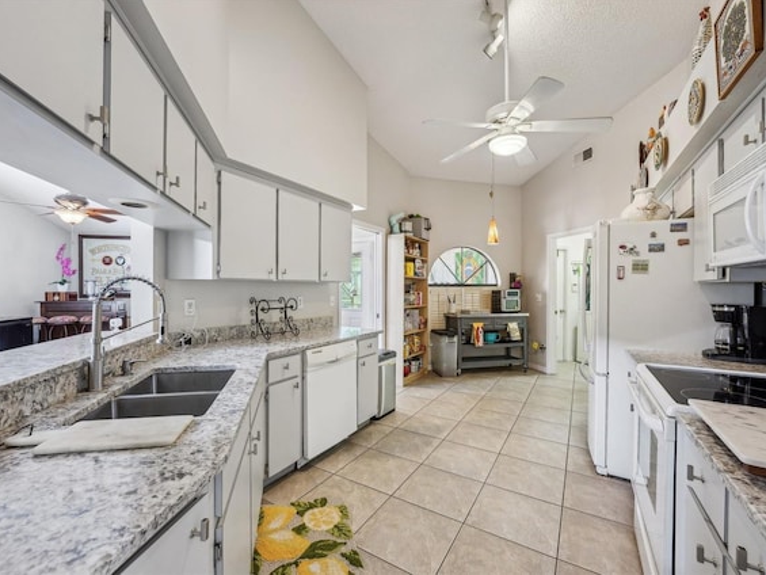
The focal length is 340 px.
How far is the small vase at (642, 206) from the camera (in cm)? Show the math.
Edge pixels: (621, 212), (671, 212)
Actual size ≈ 34.6 cm
Size in pixels = 671 - 621 = 50 px
Depth = focal length * actual size / size in pixels = 340 * 34.6 / 50 = 235.3 cm
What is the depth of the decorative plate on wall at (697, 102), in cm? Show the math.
Edge pixels: (697, 78), (693, 126)
Actual size ≈ 26.3 cm
Size in pixels = sqrt((697 - 693)^2 + (126 - 78)^2) = 48 px
Depth = focal length * actual size / size in pixels = 340 * 26.3 / 48 = 186.3 cm
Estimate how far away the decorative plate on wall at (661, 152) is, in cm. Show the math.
Edge pixels: (660, 136), (660, 168)
Actual size ≈ 24.0 cm
Size in pixels = 168 - 136 = 32 px
Depth = focal length * actual size / size in pixels = 340 * 24.0 / 32 = 255.0 cm
